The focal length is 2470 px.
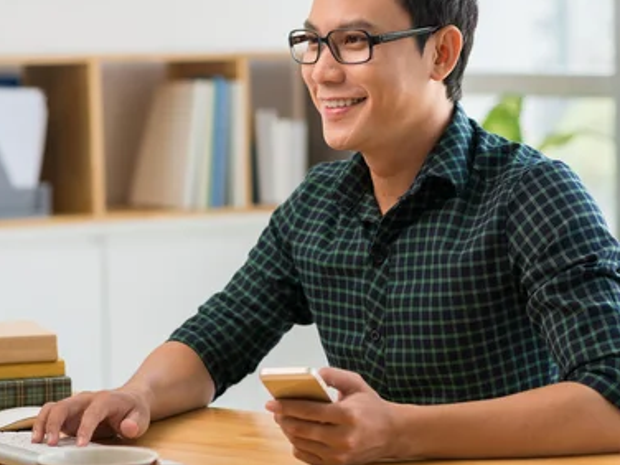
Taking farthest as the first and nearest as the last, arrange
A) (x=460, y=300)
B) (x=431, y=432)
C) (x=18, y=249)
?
1. (x=18, y=249)
2. (x=460, y=300)
3. (x=431, y=432)

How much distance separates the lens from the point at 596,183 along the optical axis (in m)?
5.85

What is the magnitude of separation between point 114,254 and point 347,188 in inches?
109

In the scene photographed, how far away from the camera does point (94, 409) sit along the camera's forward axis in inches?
112

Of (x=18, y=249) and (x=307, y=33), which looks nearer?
(x=307, y=33)

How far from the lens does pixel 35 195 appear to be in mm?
6046

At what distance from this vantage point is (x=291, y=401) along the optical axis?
2.58 metres

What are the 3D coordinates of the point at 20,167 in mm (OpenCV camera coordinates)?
(-700, -158, 5976)

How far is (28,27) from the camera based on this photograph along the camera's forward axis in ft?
19.5

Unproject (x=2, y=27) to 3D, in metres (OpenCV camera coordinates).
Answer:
(-0.73, -0.49, 5.89)

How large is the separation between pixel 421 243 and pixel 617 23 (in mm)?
2400

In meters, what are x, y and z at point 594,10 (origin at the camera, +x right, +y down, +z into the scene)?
(0.68, -0.53, 5.94)

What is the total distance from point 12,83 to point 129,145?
538 millimetres

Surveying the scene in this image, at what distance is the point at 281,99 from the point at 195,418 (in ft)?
12.2

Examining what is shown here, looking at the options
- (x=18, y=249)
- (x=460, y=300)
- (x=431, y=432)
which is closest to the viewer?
(x=431, y=432)

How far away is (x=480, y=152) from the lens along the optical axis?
315 cm

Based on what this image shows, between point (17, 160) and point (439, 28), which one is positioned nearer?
point (439, 28)

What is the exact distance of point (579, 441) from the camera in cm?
266

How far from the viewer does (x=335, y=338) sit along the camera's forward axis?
3.25 meters

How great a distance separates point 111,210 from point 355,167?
10.0ft

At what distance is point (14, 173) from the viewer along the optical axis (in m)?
5.96

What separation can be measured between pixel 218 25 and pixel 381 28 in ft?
10.6

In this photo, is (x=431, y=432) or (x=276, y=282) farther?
(x=276, y=282)
